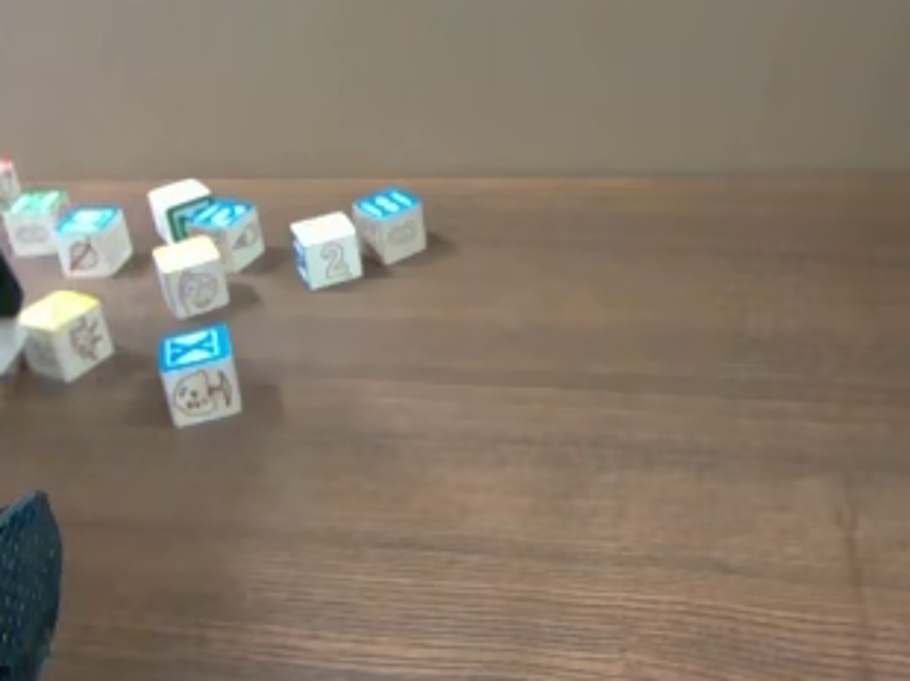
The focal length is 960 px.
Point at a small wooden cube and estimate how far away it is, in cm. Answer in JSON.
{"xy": [68, 336], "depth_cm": 45.1}
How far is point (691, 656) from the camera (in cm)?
29.6
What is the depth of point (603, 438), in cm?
39.3
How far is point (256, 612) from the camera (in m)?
0.322
